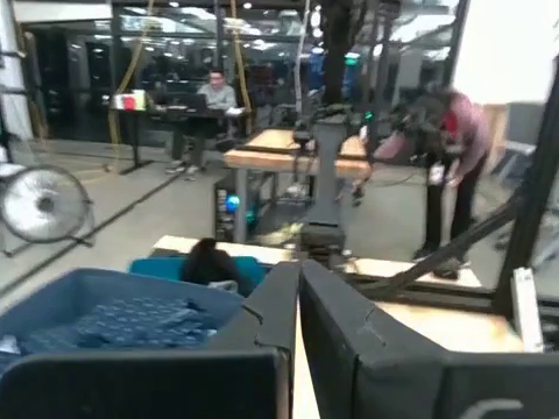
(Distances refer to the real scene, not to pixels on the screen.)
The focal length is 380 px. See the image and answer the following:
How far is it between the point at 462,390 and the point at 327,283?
5.2cm

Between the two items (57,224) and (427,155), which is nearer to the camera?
(427,155)

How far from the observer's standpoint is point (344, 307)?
0.245ft

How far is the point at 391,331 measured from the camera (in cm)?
6.6

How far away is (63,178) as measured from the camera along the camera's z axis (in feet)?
8.810

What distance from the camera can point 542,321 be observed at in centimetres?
73.4

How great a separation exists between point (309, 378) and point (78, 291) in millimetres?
364

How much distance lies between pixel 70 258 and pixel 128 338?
250.5 centimetres

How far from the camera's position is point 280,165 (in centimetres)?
203.3

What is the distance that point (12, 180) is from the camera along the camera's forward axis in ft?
8.246

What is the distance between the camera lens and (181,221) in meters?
3.284

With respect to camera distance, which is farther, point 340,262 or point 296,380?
point 340,262

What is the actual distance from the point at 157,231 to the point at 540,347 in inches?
111.32

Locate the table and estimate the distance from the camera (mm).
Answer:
(396, 142), 2222 mm

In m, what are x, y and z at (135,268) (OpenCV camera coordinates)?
(-0.284, 0.116, 0.732)

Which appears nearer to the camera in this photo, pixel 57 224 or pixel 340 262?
pixel 340 262

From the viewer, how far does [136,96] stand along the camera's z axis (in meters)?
4.423

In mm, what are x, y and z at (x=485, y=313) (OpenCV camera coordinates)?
(407, 207, 755)
